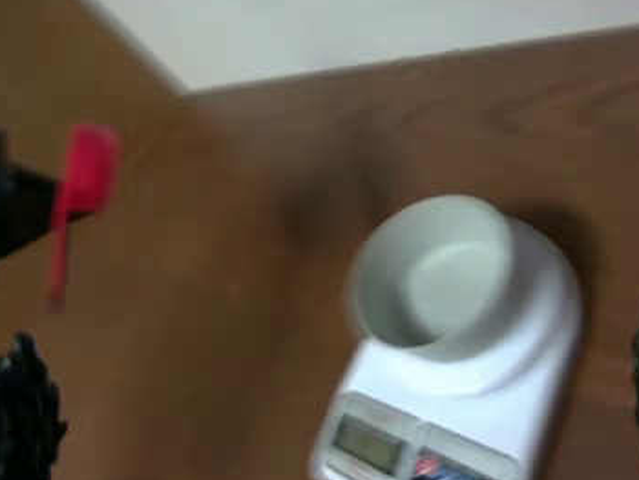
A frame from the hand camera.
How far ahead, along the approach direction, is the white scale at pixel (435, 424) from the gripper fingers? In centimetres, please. 21.3 centimetres
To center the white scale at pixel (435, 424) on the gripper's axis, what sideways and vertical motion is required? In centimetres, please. 7.4 centimetres right, 25.5 centimetres down
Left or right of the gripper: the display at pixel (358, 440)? right
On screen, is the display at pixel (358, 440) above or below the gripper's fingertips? below
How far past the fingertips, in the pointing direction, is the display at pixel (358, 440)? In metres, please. 0.229 metres
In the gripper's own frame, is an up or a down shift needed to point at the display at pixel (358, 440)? down
